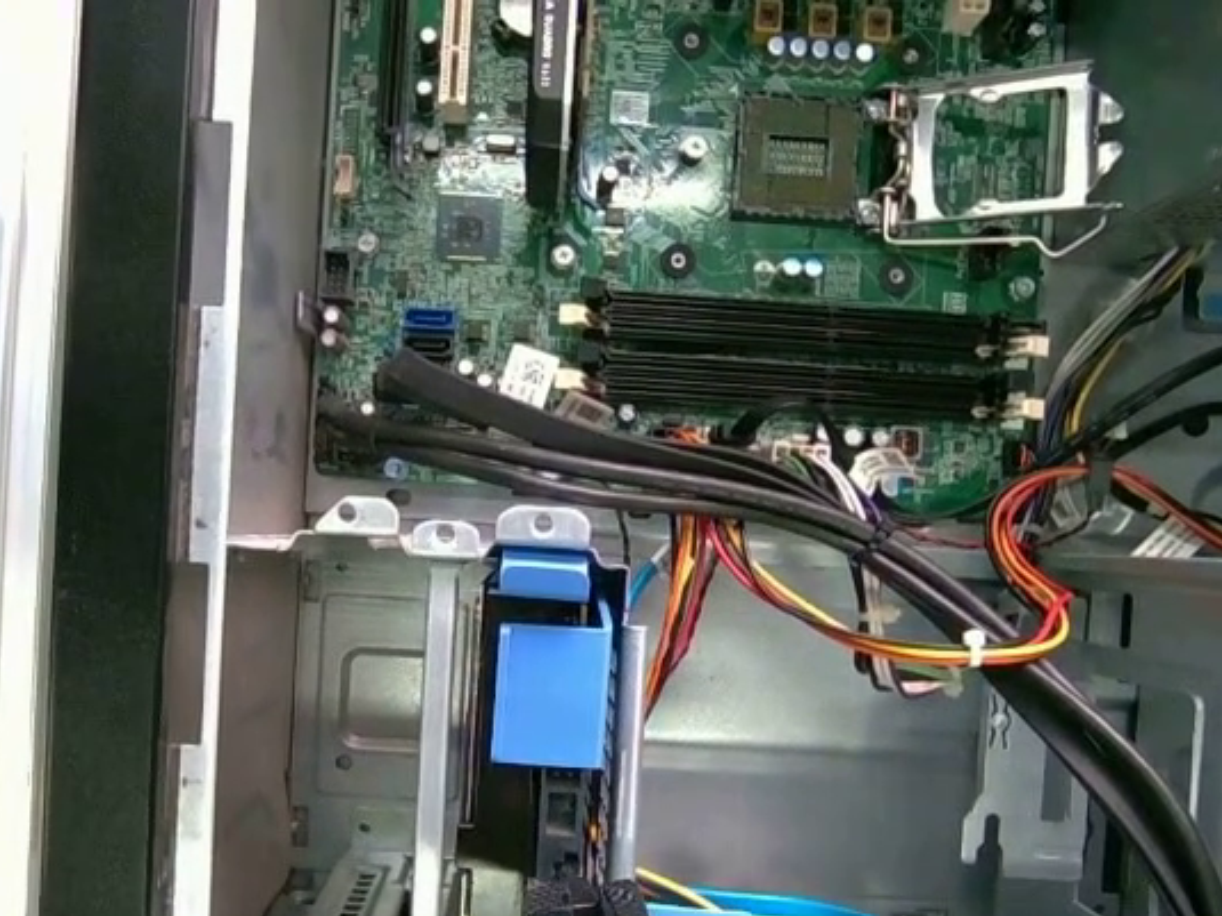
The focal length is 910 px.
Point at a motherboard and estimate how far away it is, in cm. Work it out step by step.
Position in the image: (611, 206)
Opposite edges: (326, 219), (1040, 257)
Apparent size = √((1040 − 326)² + (257 − 219)²) = 715 px
Actual size ≈ 24.3 cm
Depth = focal length × actual size / apparent size = 910 × 24.3 / 715 = 30.9 cm
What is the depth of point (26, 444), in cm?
32.3
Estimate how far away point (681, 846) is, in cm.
32.6
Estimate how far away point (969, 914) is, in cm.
32.4
